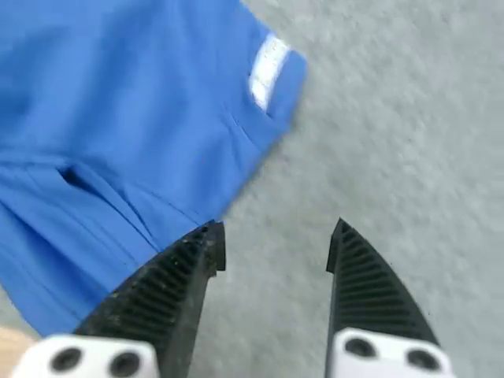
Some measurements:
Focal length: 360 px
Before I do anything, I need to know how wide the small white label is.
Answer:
About 18 millimetres
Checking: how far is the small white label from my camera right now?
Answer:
About 238 millimetres
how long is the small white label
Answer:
About 46 millimetres
